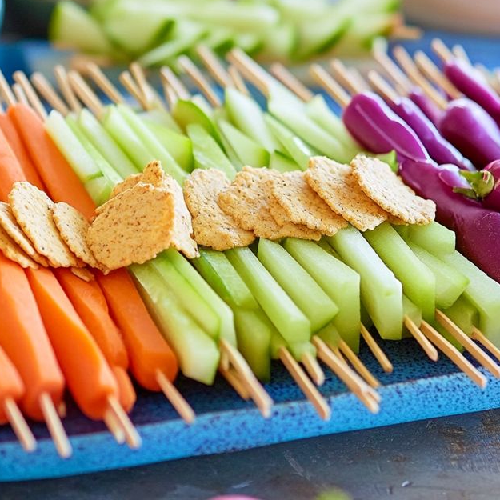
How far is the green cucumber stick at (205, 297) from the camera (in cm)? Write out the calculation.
Endpoints: (167, 251), (237, 345)
True span ≈ 4.0 cm
Span in pixels = √((237 - 167)² + (345 - 251)²) = 117 px
Focal length ≈ 1730 px
Distance = focal length · true span / span in pixels = 1730 · 4.0 / 117 = 59.1 cm
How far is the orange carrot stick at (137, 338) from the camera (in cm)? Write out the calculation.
Endpoints: (114, 271), (159, 391)
True span ≈ 4.4 cm
Span in pixels = √((159 - 114)² + (391 - 271)²) = 128 px
Distance = focal length · true span / span in pixels = 1730 · 4.4 / 128 = 59.5 cm
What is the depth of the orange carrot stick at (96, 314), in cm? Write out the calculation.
Endpoints: (66, 269), (126, 370)
True span ≈ 4.0 cm
Span in pixels = √((126 - 66)² + (370 - 269)²) = 117 px
Distance = focal length · true span / span in pixels = 1730 · 4.0 / 117 = 59.1 cm
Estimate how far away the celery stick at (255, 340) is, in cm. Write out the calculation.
Endpoints: (251, 310), (260, 381)
True span ≈ 2.5 cm
Span in pixels = √((260 - 251)² + (381 - 310)²) = 72 px
Distance = focal length · true span / span in pixels = 1730 · 2.5 / 72 = 60.1 cm
